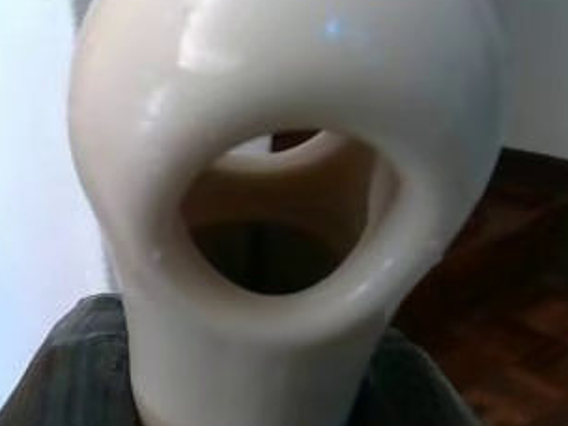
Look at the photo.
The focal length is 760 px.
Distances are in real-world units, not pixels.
direct distance the point at column 322, row 228–the point at column 238, row 363:
16mm
the point at column 284, row 354 distance from the point at column 316, row 165:
17mm
line length the point at column 275, row 354 to the point at column 395, row 417:
18mm
depth to the point at column 322, row 228:
67mm
distance camera to the point at column 395, row 417:
69mm
depth at the point at column 275, row 354:
57mm
